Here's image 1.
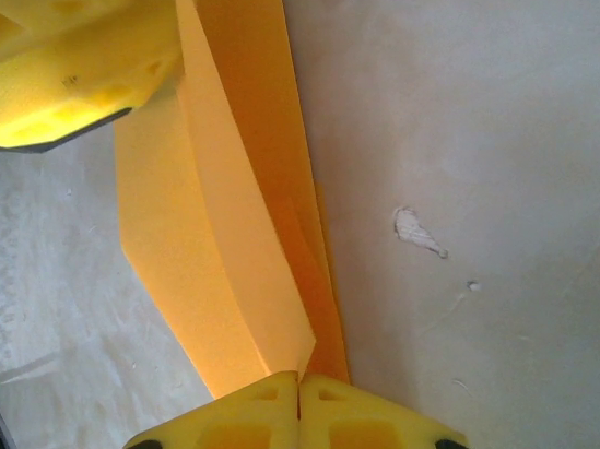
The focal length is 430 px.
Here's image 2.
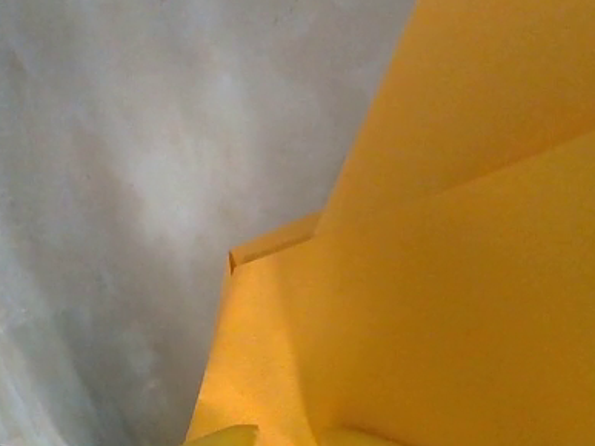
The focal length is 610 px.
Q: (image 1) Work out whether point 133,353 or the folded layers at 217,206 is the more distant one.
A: Point 133,353.
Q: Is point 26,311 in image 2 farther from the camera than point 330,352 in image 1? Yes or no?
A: Yes.
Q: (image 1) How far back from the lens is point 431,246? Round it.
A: 0.08m.
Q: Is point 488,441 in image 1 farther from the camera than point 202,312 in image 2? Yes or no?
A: No.
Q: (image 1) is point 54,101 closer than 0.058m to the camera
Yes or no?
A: No.
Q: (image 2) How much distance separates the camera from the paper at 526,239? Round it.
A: 0.06m.
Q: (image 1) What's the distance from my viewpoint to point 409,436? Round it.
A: 0.06m.
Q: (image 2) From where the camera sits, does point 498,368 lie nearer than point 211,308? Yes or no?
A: Yes.
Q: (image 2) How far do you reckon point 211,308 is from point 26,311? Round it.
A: 0.10m.
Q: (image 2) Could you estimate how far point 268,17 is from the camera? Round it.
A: 0.09m.
